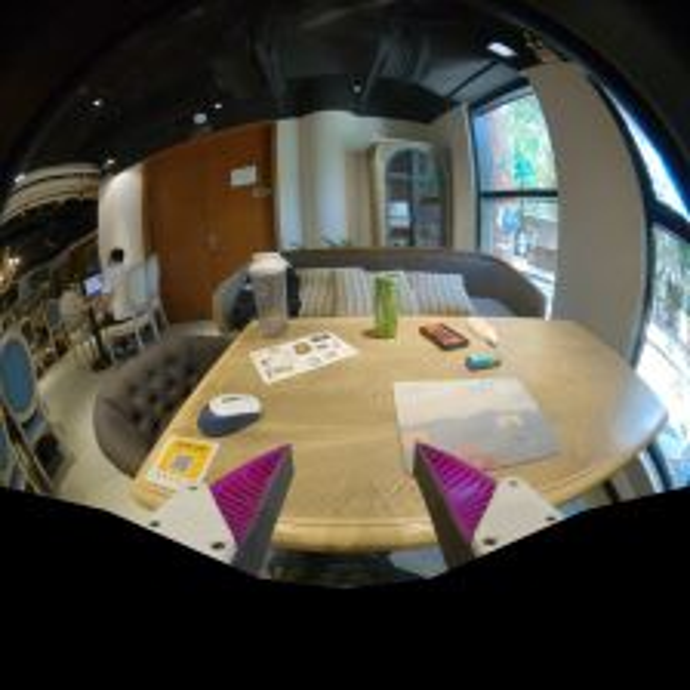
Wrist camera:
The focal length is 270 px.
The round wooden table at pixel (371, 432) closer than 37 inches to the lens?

yep

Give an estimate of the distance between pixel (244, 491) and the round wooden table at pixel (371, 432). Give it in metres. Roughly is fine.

0.29 metres

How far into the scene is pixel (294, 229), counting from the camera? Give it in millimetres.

2865 millimetres

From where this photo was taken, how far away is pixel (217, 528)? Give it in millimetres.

68 millimetres

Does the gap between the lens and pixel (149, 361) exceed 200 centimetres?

nope

